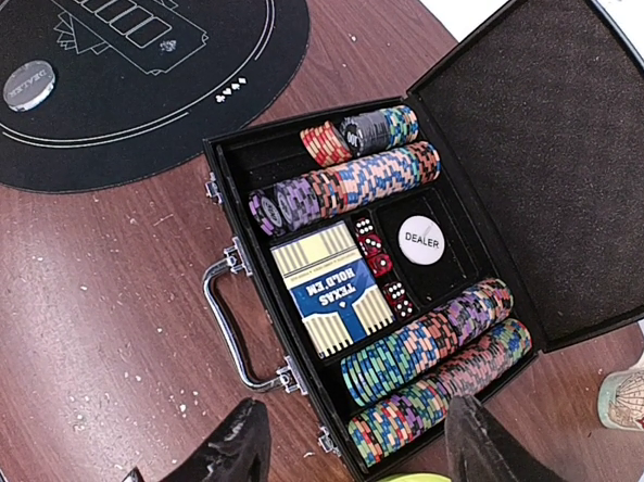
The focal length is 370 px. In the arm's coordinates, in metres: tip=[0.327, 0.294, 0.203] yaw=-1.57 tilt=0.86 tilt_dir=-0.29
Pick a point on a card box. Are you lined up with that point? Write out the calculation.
Card box: pixel (331, 292)
Going straight down, the gripper lands at: (281, 387)
Error right in the image ≈ 0.035 m
Error up in the image ≈ 0.072 m
Image right, in the arm's axes = (cos(yaw), sin(yaw)) = (cos(-1.57), sin(-1.57)) = (0.001, -1.000)
Image up, in the arm's axes = (-sin(yaw), cos(yaw)) = (1.000, 0.001)
Move = error right * image right + error up * image up = 0.035 * (0.001, -1.000) + 0.072 * (1.000, 0.001) = (0.072, -0.035) m
New position = tip + move = (0.327, 0.294) + (0.072, -0.035) = (0.399, 0.259) m
Length of the move = sqrt(0.072^2 + (-0.035)^2) = 0.080 m
Lined up (within 0.02 m)? 0.080 >= 0.02, so no
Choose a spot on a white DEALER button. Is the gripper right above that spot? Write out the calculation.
White DEALER button: pixel (420, 239)
Going straight down, the gripper lands at: (281, 387)
Error right in the image ≈ 0.123 m
Error up in the image ≈ 0.129 m
Image right, in the arm's axes = (cos(yaw), sin(yaw)) = (cos(-1.57), sin(-1.57)) = (0.001, -1.000)
Image up, in the arm's axes = (-sin(yaw), cos(yaw)) = (1.000, 0.001)
Move = error right * image right + error up * image up = 0.123 * (0.001, -1.000) + 0.129 * (1.000, 0.001) = (0.129, -0.123) m
New position = tip + move = (0.327, 0.294) + (0.129, -0.123) = (0.456, 0.171) m
Length of the move = sqrt(0.129^2 + (-0.123)^2) = 0.178 m
Lined up (within 0.02 m)? 0.178 >= 0.02, so no
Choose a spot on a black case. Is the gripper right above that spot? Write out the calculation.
Black case: pixel (565, 146)
Going straight down, the gripper lands at: (281, 387)
Error right in the image ≈ 0.209 m
Error up in the image ≈ 0.177 m
Image right, in the arm's axes = (cos(yaw), sin(yaw)) = (cos(-1.57), sin(-1.57)) = (0.001, -1.000)
Image up, in the arm's axes = (-sin(yaw), cos(yaw)) = (1.000, 0.001)
Move = error right * image right + error up * image up = 0.209 * (0.001, -1.000) + 0.177 * (1.000, 0.001) = (0.177, -0.209) m
New position = tip + move = (0.327, 0.294) + (0.177, -0.209) = (0.504, 0.085) m
Length of the move = sqrt(0.177^2 + (-0.209)^2) = 0.274 m
Lined up (within 0.02 m)? 0.274 >= 0.02, so no
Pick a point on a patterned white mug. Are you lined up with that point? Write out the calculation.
Patterned white mug: pixel (641, 395)
Going straight down, the gripper lands at: (281, 387)
Error right in the image ≈ 0.374 m
Error up in the image ≈ -0.055 m
Image right, in the arm's axes = (cos(yaw), sin(yaw)) = (cos(-1.57), sin(-1.57)) = (0.001, -1.000)
Image up, in the arm's axes = (-sin(yaw), cos(yaw)) = (1.000, 0.001)
Move = error right * image right + error up * image up = 0.374 * (0.001, -1.000) + (-0.055) * (1.000, 0.001) = (-0.055, -0.374) m
New position = tip + move = (0.327, 0.294) + (-0.055, -0.374) = (0.272, -0.080) m
Length of the move = sqrt((-0.055)^2 + (-0.374)^2) = 0.378 m
Lined up (within 0.02 m)? 0.378 >= 0.02, so no
